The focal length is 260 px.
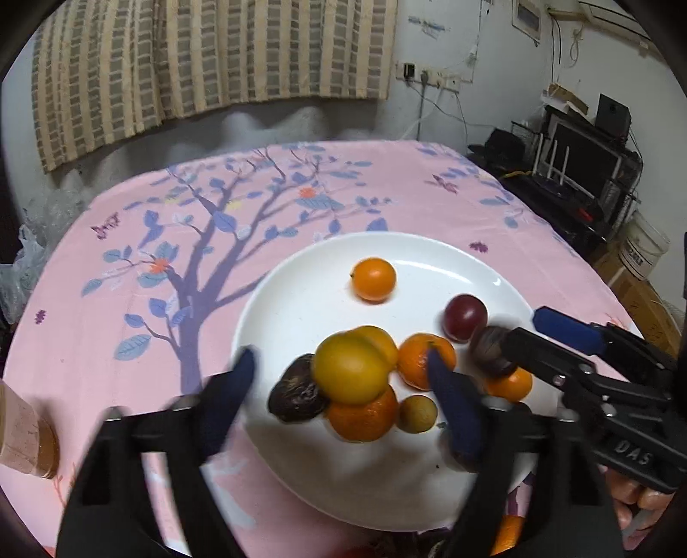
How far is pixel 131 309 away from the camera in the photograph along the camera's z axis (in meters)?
0.214

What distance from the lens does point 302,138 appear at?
3.026 ft

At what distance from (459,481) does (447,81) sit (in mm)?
1337

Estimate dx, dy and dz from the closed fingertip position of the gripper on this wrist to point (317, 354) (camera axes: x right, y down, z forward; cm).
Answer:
(-1.2, 0.4, 0.7)

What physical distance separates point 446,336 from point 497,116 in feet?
4.618

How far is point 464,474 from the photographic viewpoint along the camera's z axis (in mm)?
129

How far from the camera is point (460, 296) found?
7.98 inches

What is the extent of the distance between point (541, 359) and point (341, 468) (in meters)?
0.130

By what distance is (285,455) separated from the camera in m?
0.128

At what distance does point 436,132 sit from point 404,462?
1259mm

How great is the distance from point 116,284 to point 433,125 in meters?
1.255

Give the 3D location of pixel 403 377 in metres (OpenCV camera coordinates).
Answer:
(0.044, 0.066, 0.172)

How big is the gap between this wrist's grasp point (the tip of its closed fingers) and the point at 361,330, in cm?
4.8

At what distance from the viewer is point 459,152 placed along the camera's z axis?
110.3 cm

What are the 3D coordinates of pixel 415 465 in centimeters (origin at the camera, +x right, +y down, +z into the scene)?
(5.0, 12.0, 13.9)

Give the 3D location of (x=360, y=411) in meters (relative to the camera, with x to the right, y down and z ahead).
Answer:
(0.012, 0.073, 0.137)

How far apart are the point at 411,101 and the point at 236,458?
1240 millimetres

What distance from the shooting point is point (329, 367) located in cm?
13.0

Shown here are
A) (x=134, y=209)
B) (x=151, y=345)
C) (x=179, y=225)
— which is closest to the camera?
(x=151, y=345)

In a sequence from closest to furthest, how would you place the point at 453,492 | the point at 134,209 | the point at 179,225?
the point at 453,492
the point at 179,225
the point at 134,209

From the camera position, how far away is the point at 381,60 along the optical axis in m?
0.666

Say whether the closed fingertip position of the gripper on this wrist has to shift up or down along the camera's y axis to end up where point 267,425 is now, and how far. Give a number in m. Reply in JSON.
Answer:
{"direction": "down", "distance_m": 0.053}

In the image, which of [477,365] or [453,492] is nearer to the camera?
[453,492]

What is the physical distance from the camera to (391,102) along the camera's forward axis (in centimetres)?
90.0

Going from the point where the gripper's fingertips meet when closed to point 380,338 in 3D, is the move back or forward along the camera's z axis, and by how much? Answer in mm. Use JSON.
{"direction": "forward", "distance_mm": 43}

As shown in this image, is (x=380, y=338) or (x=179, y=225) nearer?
(x=380, y=338)

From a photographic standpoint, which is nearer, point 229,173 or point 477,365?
point 477,365
